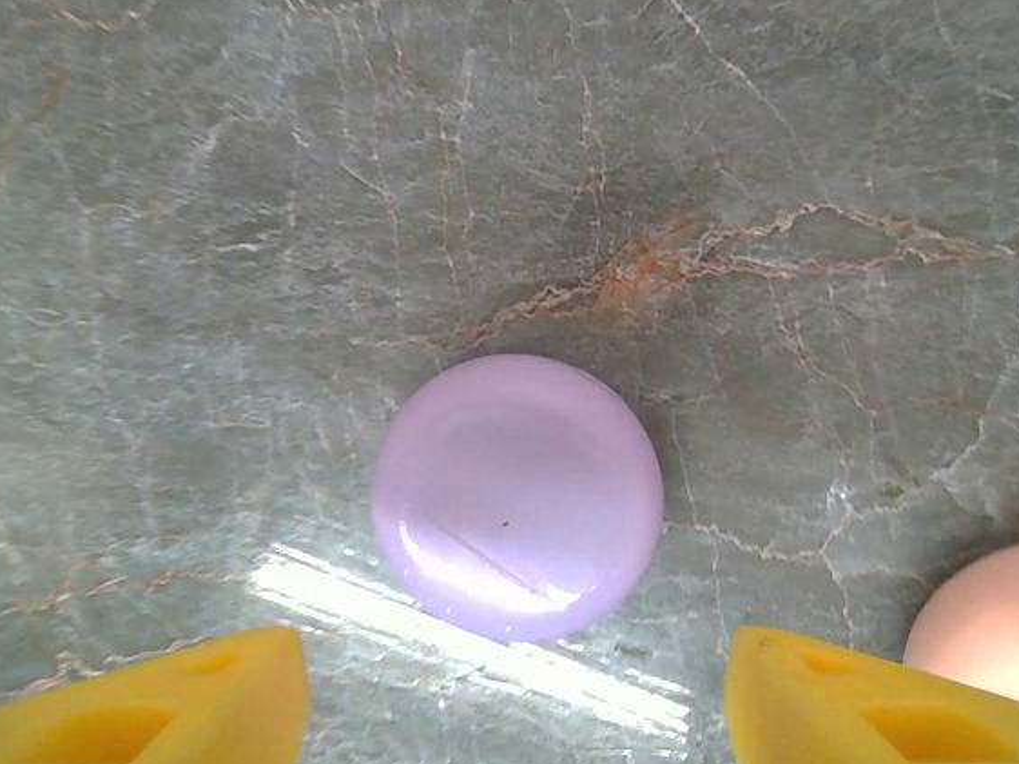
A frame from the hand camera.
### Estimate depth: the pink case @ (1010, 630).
roughly 106 mm

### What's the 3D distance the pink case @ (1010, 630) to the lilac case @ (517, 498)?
roughly 77 mm

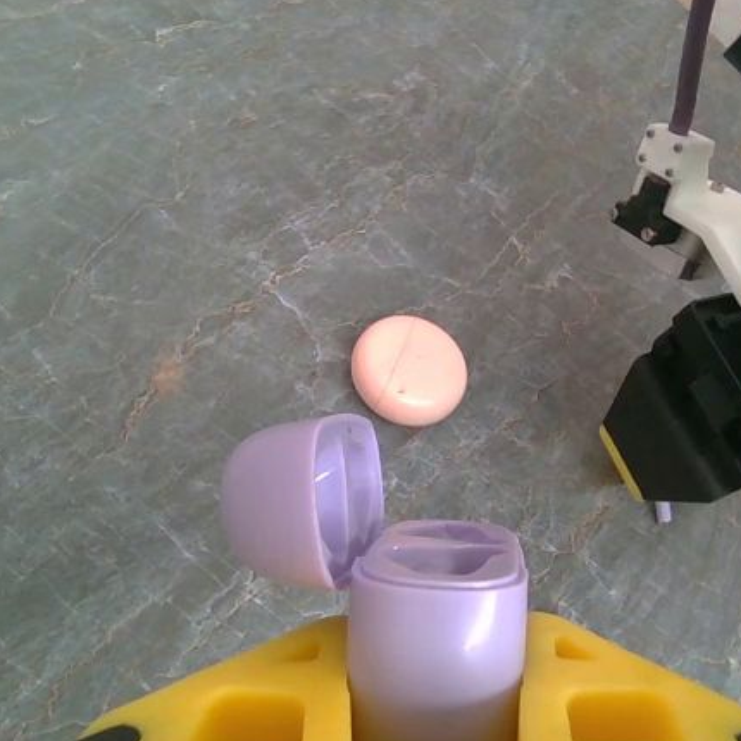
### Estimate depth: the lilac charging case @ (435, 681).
roughly 67 mm

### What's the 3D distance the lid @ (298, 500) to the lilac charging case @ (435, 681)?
roughly 23 mm

